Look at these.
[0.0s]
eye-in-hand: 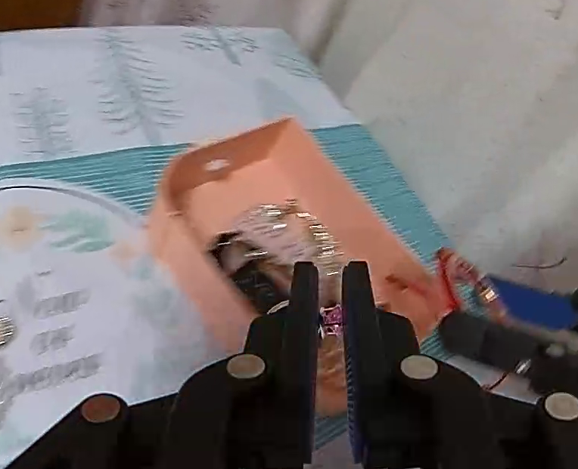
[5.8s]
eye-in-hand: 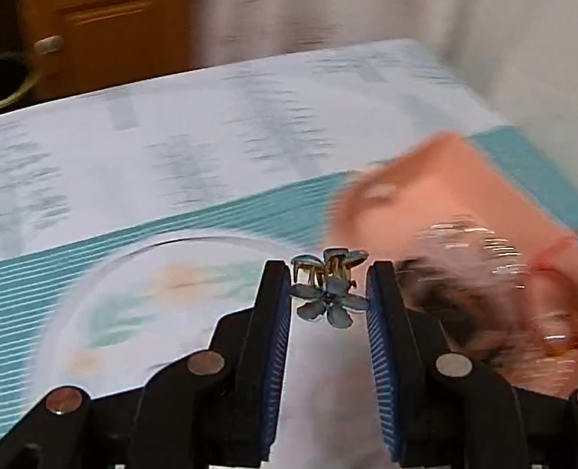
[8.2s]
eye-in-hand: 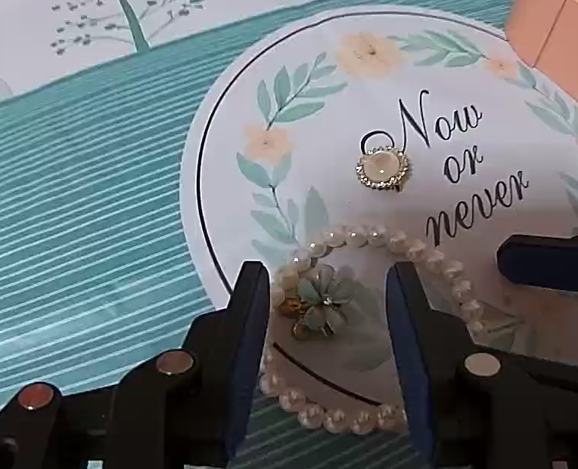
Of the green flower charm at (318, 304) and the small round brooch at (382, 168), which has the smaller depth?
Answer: green flower charm
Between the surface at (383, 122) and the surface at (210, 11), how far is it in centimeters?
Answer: 10.9
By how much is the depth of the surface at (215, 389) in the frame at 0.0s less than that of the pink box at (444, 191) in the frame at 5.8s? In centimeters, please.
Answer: 25.1
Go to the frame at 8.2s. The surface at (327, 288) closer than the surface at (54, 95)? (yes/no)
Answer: Yes.
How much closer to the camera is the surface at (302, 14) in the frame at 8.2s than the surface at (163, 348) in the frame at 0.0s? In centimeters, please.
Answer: 3.5
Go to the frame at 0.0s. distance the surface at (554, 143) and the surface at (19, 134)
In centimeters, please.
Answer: 40.6
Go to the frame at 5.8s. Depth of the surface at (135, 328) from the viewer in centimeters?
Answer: 24.0
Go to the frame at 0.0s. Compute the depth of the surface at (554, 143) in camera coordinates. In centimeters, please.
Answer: 33.2
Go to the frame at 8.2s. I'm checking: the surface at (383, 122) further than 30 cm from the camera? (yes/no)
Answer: No.
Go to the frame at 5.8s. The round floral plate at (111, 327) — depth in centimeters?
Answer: 23.8
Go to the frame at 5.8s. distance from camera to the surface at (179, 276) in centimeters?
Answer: 26.3
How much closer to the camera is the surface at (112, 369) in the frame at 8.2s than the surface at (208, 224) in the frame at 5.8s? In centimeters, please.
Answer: 15.1
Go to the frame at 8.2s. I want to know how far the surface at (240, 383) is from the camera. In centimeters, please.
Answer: 8.4
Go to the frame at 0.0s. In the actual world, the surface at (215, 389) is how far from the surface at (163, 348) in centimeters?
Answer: 18.6
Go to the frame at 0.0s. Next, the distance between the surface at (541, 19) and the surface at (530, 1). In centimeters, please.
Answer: 1.6
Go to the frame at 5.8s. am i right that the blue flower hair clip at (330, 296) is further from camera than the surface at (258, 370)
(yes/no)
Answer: Yes.
